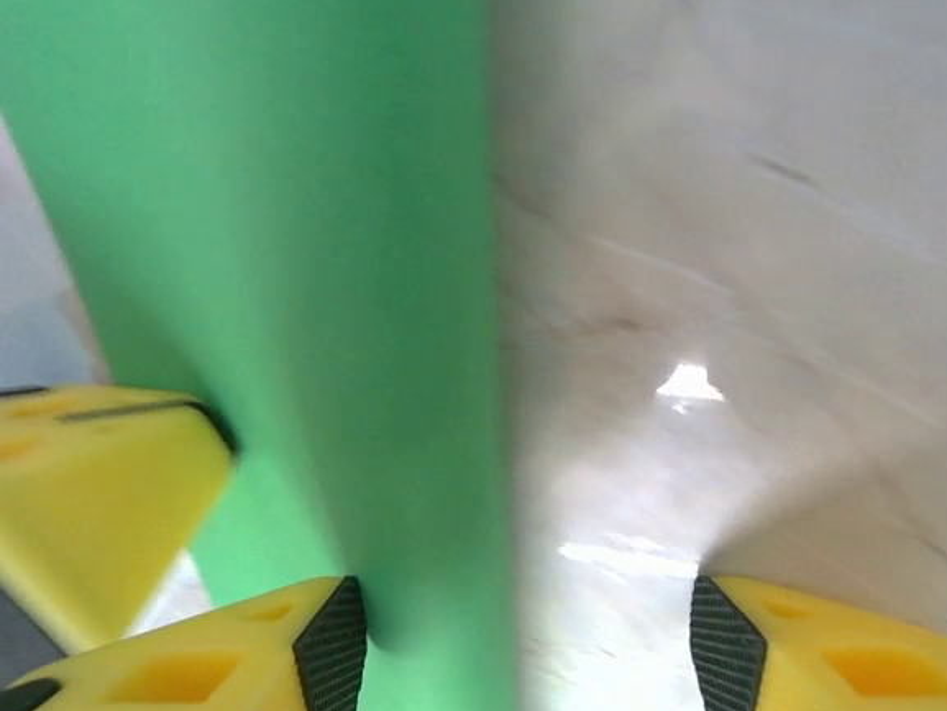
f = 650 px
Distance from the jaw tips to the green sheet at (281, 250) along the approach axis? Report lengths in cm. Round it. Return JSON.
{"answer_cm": 2}

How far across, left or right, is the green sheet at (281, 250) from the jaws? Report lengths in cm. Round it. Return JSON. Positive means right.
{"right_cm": -4}

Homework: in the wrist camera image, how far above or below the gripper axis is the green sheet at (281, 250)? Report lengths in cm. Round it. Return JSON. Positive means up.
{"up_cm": 5}

